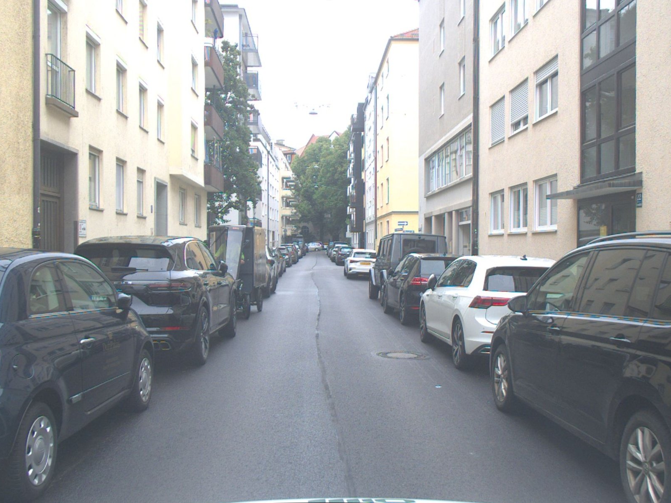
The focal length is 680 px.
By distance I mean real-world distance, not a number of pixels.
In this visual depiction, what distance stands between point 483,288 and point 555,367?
3368 millimetres

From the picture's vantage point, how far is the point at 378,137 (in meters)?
63.6

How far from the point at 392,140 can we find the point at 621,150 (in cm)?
3741

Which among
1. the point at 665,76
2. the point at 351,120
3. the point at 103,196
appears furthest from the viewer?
the point at 351,120

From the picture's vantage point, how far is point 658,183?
1175cm

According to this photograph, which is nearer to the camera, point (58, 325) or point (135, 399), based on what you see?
point (58, 325)

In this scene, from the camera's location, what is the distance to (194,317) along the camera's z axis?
329 inches

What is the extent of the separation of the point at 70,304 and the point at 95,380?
22.3 inches

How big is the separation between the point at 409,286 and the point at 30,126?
321 inches

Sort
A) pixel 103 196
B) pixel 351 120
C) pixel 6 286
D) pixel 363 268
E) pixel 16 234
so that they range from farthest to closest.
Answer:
1. pixel 351 120
2. pixel 363 268
3. pixel 103 196
4. pixel 16 234
5. pixel 6 286

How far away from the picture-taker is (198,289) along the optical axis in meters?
8.56

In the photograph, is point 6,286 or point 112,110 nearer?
point 6,286

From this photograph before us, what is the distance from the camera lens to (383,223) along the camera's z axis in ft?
190

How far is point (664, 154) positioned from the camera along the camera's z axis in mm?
11538

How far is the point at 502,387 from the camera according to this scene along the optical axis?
674cm

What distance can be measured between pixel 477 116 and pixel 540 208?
6926 mm

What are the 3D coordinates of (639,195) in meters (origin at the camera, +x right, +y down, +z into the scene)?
(5.50, -0.97, 12.33)

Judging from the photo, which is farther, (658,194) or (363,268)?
(363,268)

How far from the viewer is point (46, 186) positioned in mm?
15246

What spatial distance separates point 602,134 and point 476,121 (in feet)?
31.2

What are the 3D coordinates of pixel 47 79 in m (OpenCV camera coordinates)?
(-6.11, -3.47, 14.24)

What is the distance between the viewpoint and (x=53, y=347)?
4.37 meters

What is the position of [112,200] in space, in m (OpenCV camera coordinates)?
(-6.28, -1.36, 18.99)
